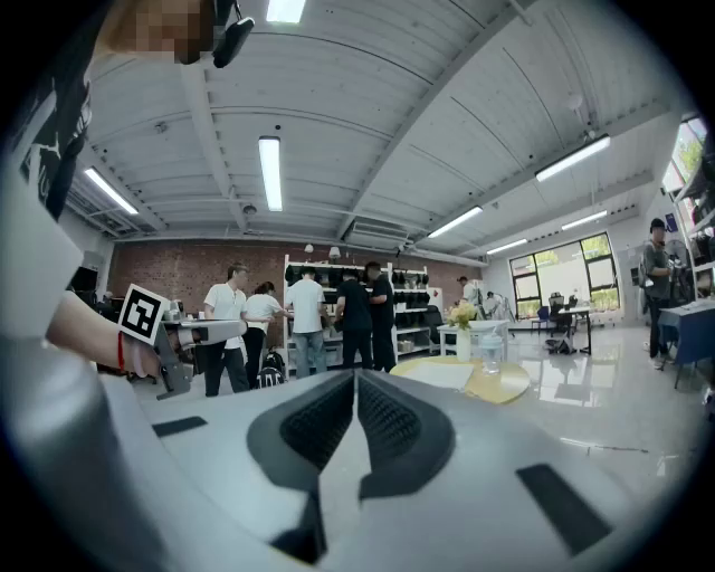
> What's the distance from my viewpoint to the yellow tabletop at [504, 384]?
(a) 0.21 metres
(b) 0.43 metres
(b) 0.43 metres
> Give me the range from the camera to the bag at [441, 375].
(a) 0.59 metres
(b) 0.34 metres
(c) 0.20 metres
(a) 0.59 metres
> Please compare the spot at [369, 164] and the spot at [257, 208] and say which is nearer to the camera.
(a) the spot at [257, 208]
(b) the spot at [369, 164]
(b) the spot at [369, 164]
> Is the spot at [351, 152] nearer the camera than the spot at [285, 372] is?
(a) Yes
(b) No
(a) Yes
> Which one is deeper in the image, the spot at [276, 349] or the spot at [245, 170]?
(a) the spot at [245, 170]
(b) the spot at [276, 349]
(b) the spot at [276, 349]
